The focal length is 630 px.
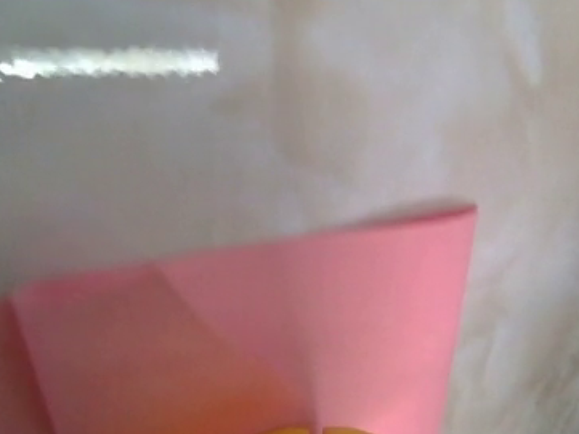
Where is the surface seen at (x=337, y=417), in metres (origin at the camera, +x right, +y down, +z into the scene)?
(0.007, 0.031, 0.096)

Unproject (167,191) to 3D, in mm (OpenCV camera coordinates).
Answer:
(-13, -3, 67)

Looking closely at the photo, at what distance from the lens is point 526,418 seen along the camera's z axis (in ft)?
0.472

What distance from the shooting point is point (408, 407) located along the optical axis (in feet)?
0.354

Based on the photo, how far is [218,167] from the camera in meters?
0.070

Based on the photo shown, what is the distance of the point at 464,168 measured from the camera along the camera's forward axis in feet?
0.326

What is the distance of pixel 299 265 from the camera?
81mm

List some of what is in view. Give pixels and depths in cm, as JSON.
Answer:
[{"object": "sheet", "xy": [289, 333], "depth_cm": 8.3}]

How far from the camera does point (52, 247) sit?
0.198 ft

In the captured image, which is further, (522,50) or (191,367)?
(522,50)

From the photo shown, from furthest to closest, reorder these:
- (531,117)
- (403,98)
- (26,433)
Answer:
(531,117) → (403,98) → (26,433)

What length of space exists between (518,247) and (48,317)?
88mm

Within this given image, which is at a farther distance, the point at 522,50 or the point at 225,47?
the point at 522,50

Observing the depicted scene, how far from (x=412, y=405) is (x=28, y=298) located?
0.236 ft

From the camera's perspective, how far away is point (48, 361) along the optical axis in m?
0.063

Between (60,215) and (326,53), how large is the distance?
1.40 inches

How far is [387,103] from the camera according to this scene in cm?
8.4
